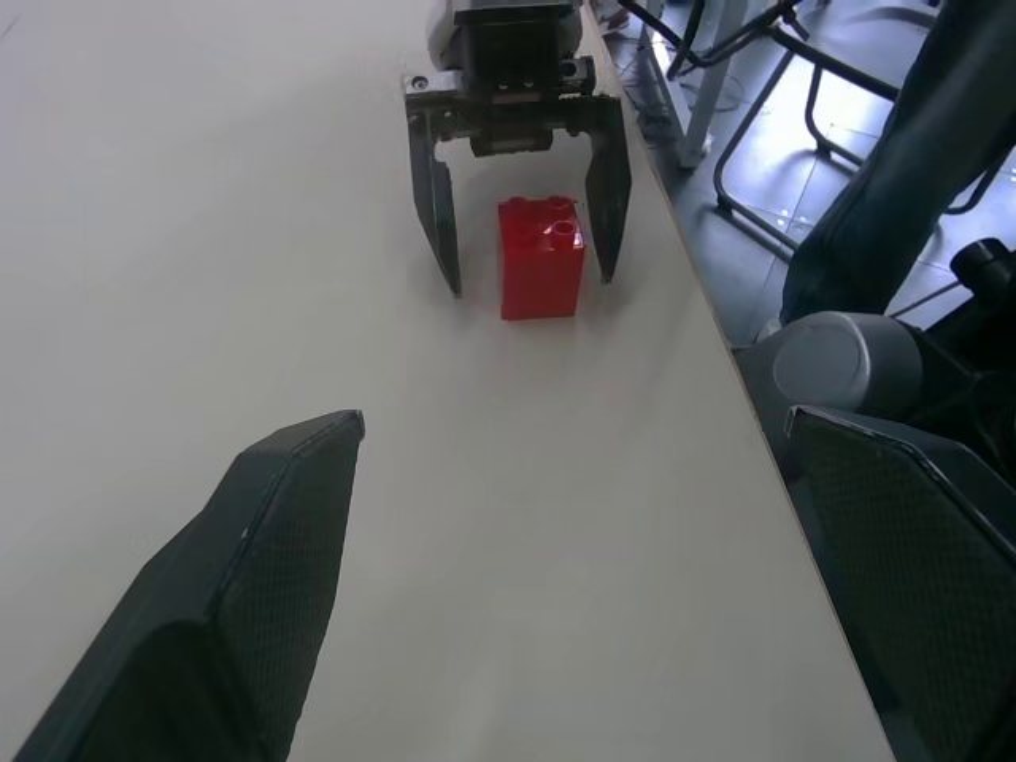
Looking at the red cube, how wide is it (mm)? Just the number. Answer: 31
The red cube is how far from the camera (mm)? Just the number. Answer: 237
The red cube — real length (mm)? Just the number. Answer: 47
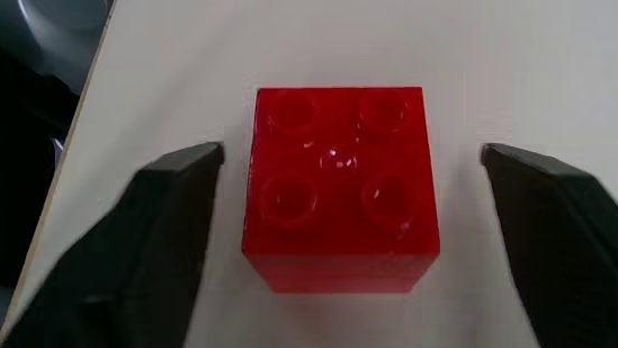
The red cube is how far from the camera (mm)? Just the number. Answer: 78
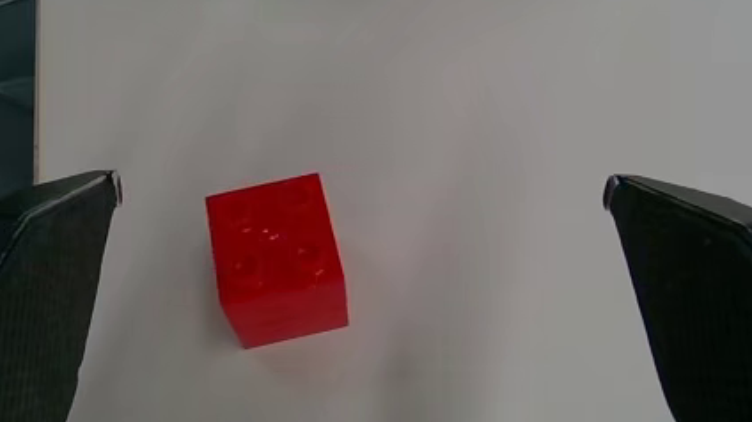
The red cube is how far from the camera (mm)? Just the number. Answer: 172
